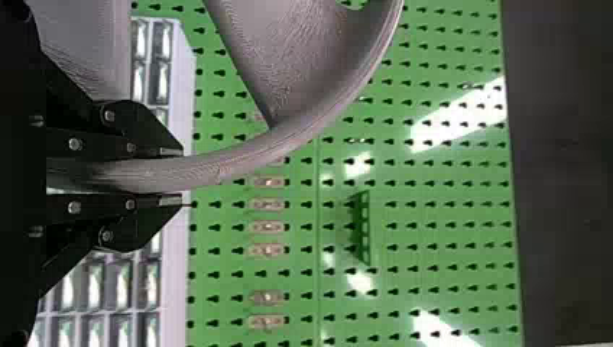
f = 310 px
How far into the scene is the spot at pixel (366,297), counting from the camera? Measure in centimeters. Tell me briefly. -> About 69.8 centimeters.
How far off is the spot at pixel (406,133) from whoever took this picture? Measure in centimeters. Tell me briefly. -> 75.3 centimeters from the camera.
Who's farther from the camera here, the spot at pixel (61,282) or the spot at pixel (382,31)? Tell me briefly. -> I'd go with the spot at pixel (61,282).
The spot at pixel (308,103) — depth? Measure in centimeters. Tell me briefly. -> The depth is 16.4 centimeters.
